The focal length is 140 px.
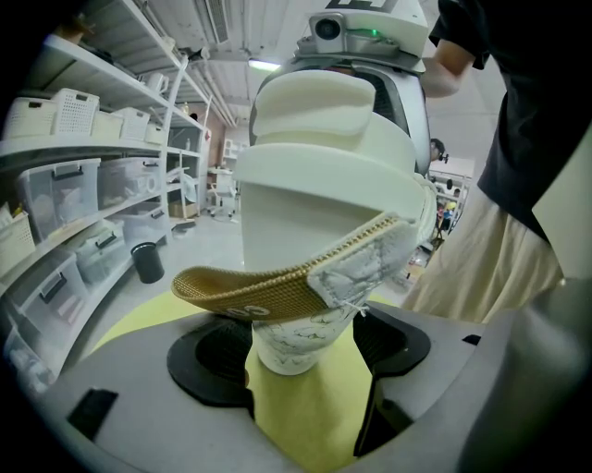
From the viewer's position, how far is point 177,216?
1.418m

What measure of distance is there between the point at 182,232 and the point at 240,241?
0.762 meters

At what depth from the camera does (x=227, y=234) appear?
1813 millimetres

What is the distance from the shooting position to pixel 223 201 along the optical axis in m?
2.448

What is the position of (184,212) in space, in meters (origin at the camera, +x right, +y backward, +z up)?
(-1.410, -1.418, 0.265)

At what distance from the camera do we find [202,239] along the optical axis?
1515 millimetres

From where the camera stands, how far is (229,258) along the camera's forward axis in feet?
4.485

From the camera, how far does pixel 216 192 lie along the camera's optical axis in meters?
2.088

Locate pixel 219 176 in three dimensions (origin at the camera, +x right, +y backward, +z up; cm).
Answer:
(-164.9, -252.8, 118.6)

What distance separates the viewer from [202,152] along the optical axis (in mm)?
1775

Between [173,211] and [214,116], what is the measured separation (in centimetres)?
338.7

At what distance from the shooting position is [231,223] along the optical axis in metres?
2.195
